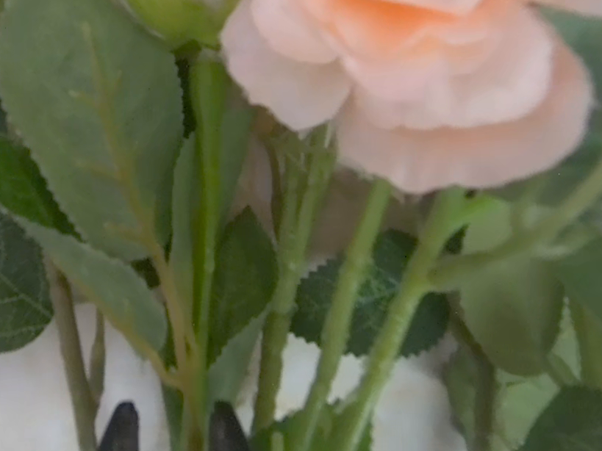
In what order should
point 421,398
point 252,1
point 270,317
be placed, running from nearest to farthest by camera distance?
point 252,1 → point 270,317 → point 421,398

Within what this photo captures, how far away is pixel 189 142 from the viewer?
0.096 metres

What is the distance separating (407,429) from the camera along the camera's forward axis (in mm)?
156

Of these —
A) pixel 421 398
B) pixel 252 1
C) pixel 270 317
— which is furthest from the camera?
pixel 421 398

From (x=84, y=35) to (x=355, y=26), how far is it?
0.045m

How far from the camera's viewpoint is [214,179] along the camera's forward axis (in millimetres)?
101

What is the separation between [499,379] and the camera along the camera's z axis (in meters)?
0.144

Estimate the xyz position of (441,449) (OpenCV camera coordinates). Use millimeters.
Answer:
(35, 56, 161)

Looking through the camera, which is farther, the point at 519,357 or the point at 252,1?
the point at 519,357

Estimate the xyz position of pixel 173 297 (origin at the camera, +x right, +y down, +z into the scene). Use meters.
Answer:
(-0.025, 0.013, 0.096)

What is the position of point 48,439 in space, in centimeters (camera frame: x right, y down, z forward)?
(-6.2, 4.9, 11.7)

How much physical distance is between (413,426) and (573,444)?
0.046 m

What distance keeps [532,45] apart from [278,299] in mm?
69

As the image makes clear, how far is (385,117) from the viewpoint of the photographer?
0.073 m

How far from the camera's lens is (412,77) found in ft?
0.226

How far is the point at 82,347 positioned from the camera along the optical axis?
119mm

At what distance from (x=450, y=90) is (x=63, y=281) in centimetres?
9.1

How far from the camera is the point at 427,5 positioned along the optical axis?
6.6cm

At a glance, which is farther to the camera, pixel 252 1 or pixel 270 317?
pixel 270 317

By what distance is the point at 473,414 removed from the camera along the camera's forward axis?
0.154 m

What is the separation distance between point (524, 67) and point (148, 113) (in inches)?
2.29
